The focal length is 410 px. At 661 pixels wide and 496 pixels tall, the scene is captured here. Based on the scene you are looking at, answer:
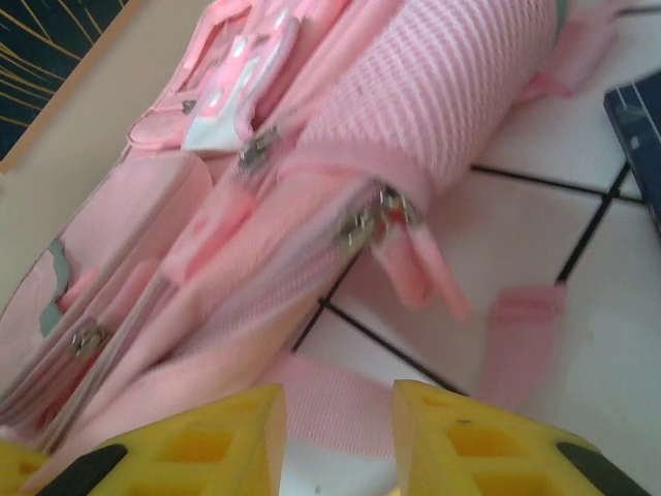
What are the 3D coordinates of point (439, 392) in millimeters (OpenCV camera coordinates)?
(22, 28, 82)

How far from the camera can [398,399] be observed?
8.4 cm

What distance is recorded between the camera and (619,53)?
0.19 metres

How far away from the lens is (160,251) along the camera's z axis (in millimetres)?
157

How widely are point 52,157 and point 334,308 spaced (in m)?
0.47

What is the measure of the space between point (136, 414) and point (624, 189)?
0.613ft

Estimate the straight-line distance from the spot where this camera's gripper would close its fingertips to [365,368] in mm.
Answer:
99

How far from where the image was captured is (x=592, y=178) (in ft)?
0.55

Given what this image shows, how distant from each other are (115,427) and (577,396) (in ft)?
0.47

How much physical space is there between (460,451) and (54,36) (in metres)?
0.60

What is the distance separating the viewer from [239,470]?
2.26 inches

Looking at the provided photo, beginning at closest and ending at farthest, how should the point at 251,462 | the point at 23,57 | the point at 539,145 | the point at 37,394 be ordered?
the point at 251,462 < the point at 37,394 < the point at 539,145 < the point at 23,57

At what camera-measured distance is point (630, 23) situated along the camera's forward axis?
0.628 ft

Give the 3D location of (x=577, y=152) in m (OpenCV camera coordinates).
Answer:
(0.108, -0.044, 0.177)

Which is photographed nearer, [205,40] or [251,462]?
[251,462]

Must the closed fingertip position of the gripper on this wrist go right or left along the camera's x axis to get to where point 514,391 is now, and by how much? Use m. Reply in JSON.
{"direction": "right", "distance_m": 0.066}

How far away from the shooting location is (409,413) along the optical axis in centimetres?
7.4

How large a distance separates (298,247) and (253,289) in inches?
0.64

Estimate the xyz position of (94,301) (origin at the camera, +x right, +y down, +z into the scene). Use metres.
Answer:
(-0.086, 0.018, 0.148)

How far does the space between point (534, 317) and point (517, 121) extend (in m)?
0.10

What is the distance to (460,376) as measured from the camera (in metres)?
0.16

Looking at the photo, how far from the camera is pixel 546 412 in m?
0.14

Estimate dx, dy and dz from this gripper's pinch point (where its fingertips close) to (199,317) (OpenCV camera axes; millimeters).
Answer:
(-37, -17, 16)

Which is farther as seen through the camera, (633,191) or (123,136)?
(123,136)

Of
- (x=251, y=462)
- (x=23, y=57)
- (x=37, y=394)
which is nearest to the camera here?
(x=251, y=462)

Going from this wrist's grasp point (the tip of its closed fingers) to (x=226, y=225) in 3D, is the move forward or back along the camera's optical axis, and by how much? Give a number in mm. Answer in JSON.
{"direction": "forward", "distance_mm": 30}
